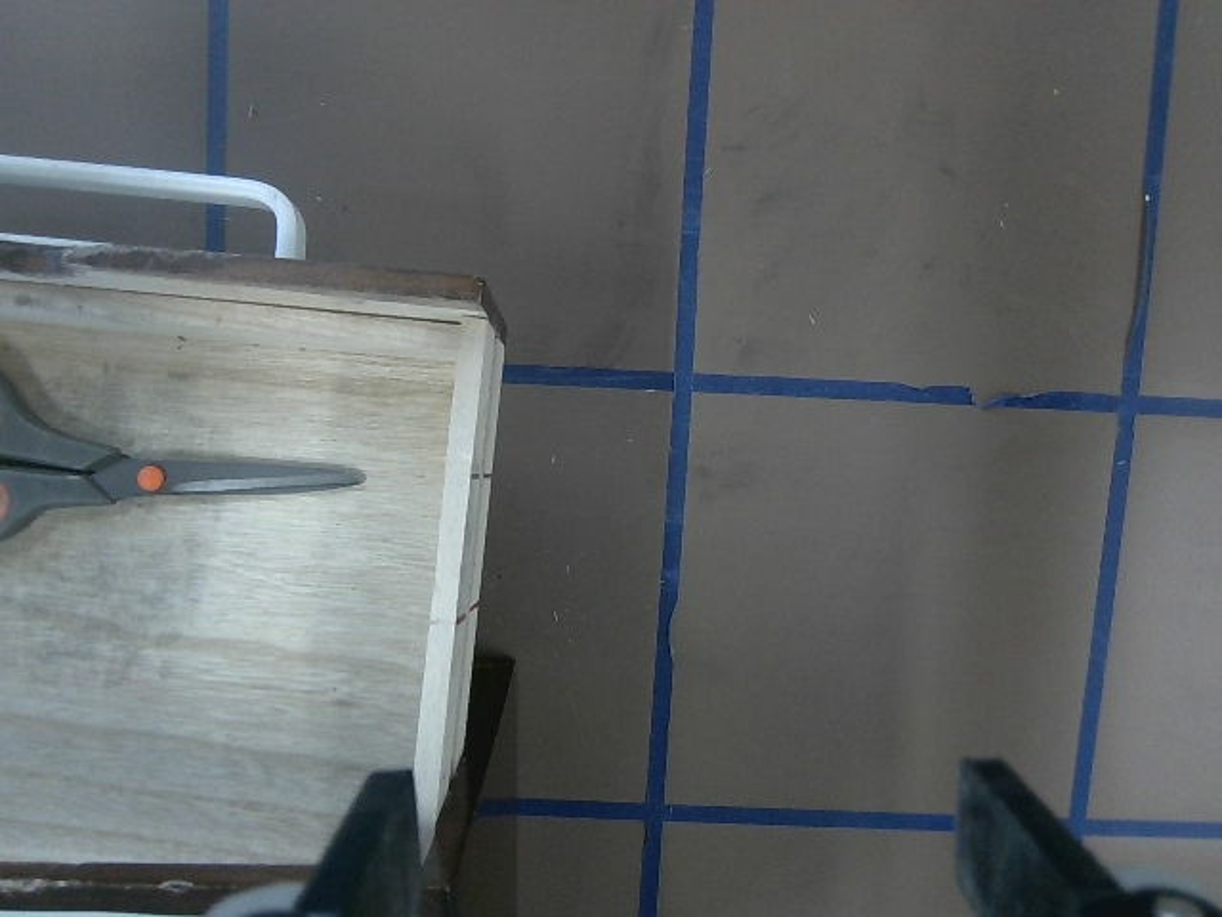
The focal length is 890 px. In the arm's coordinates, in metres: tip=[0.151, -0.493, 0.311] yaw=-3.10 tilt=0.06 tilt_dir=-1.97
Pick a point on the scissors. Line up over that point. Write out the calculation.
Scissors: at (52, 469)
Going straight down, the gripper lands at: (628, 539)
Error right in the image ≈ -0.230 m
Error up in the image ≈ 0.052 m
Image right, in the arm's axes = (cos(yaw), sin(yaw)) = (cos(-3.10), sin(-3.10)) = (-0.999, -0.042)
Image up, in the arm's axes = (-sin(yaw), cos(yaw)) = (0.042, -0.999)
Move = error right · image right + error up · image up = -0.230 · (-0.999, -0.042) + 0.052 · (0.042, -0.999) = (0.232, -0.042) m
Goal = tip + move = (0.151, -0.493) + (0.232, -0.042) = (0.383, -0.535) m
Length of the move = √(0.232² + (-0.042)²) = 0.236 m
Lined up to begin with (within 0.02 m)? 0.236 ≥ 0.02, so no
